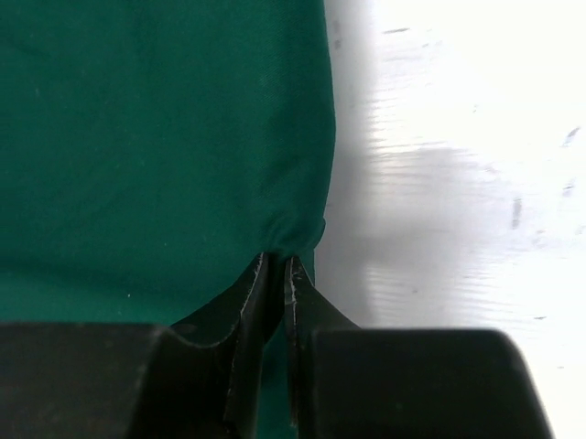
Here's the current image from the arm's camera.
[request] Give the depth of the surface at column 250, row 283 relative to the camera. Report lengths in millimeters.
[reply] 109 mm from the camera.
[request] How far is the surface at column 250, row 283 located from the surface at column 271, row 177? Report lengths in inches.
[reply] Estimated: 3.5 in.
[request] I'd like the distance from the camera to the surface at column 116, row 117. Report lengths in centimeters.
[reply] Around 22.3 cm.
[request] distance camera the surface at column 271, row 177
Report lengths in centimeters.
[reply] 18.8 cm from the camera.
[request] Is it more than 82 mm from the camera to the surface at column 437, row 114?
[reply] Yes
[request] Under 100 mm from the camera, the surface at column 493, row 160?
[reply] No
